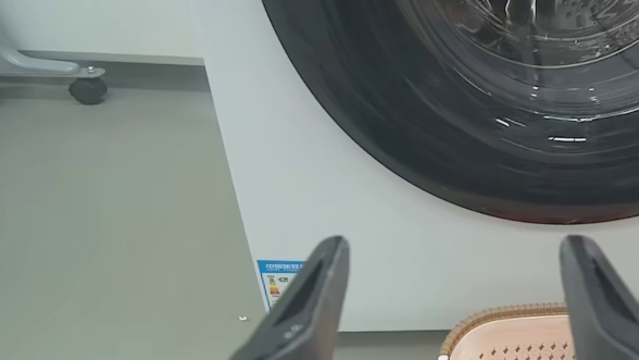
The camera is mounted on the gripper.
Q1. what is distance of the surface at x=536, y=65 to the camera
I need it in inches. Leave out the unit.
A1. 17.6

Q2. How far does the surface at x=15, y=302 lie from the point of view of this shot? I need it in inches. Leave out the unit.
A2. 31.1

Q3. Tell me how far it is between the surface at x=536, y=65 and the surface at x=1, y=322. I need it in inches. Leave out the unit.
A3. 28.5

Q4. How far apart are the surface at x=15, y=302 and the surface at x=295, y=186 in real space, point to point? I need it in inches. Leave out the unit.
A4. 18.8

